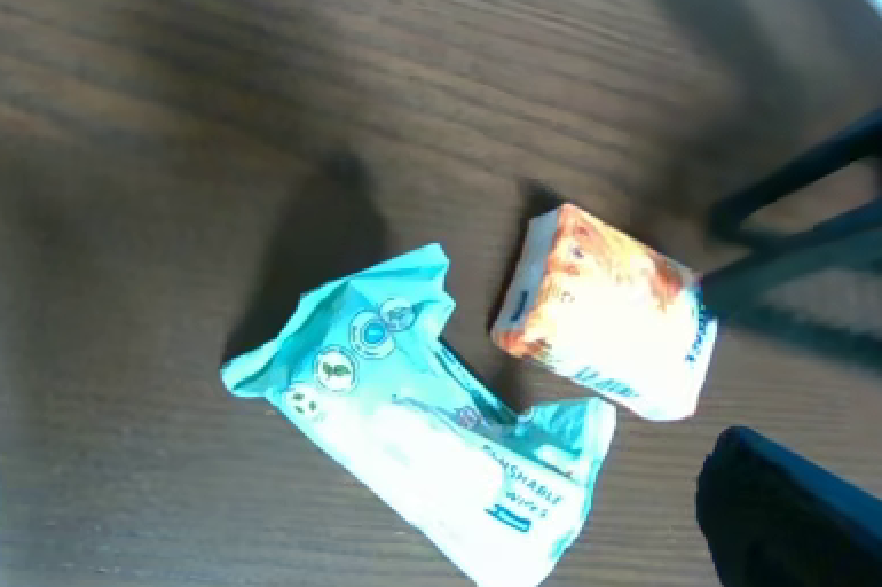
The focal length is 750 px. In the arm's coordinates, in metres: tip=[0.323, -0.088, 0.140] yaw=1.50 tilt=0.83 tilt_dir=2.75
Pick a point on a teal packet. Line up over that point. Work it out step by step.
Teal packet: at (482, 471)
Going straight down, the gripper lands at: (181, 459)
Gap right in the image ≈ 0.078 m
Gap up in the image ≈ -0.002 m
Image right, in the arm's axes = (cos(yaw), sin(yaw)) = (cos(1.50), sin(1.50)) = (0.071, 0.997)
Image up, in the arm's axes = (-sin(yaw), cos(yaw)) = (-0.997, 0.071)
Move = gap right × image right + gap up × image up = 0.078 × (0.071, 0.997) + (-0.002) × (-0.997, 0.071) = (0.008, 0.078) m
Target = tip + move = (0.323, -0.088) + (0.008, 0.078) = (0.331, -0.010) m
Length of the move = √(0.008² + 0.078²) = 0.078 m
Lined up to begin with (within 0.02 m)? 0.078 ≥ 0.02, so no
